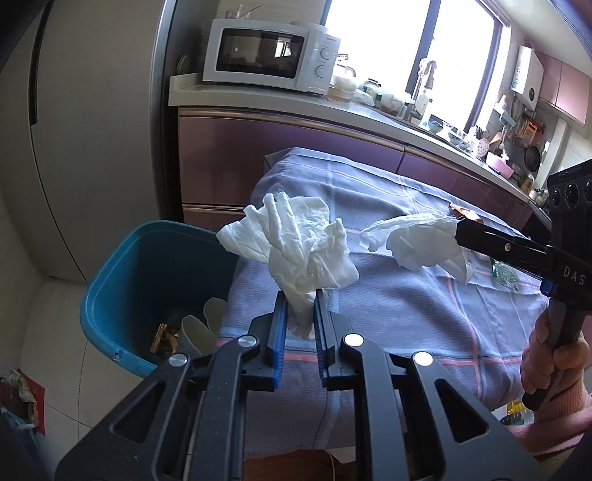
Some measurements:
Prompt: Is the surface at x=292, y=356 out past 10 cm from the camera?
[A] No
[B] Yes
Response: B

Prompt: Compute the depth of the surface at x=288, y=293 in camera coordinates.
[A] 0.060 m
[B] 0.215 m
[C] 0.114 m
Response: C

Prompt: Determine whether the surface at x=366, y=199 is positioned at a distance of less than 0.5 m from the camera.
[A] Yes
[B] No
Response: A

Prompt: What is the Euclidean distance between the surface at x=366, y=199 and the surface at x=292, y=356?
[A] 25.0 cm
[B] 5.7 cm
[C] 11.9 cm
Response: A

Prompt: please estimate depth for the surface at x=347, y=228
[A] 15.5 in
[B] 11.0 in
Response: B

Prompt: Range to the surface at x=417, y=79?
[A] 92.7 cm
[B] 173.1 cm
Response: A

